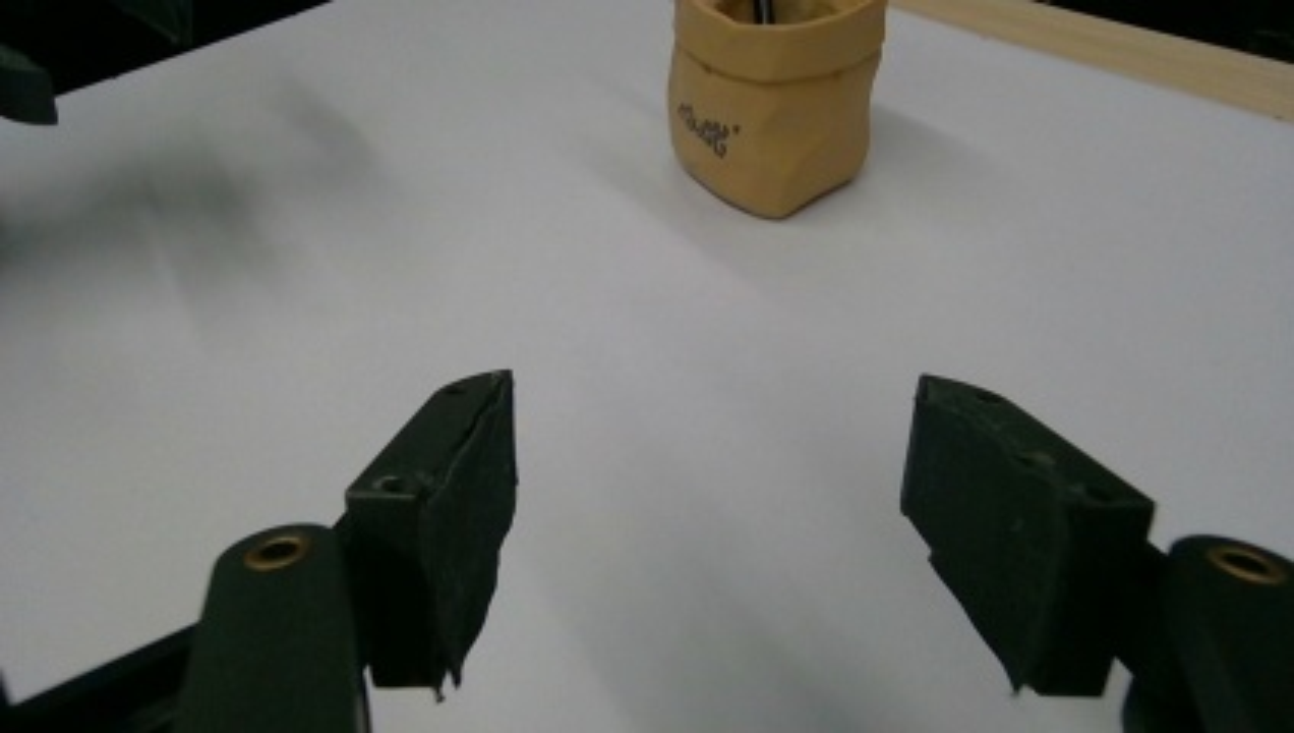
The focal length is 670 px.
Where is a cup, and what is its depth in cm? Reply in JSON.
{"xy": [776, 99], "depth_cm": 22.9}
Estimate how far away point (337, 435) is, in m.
0.23
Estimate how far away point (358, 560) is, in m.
0.07
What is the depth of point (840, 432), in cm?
20.0
